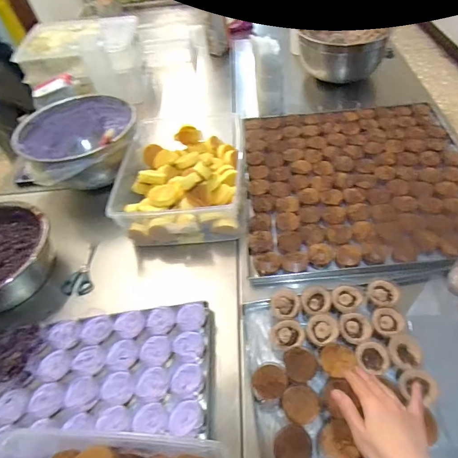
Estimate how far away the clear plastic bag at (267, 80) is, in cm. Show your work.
Opposite edges: (265, 36), (274, 115)
Actual span: about 24.0 cm
Span in pixels = sqrt((274 - 265)^2 + (115 - 36)^2) = 80 px
Focal length: about 360 px
Distance from the camera = focal length * actual span / span in pixels = 360 * 24.0 / 80 = 108.0 cm
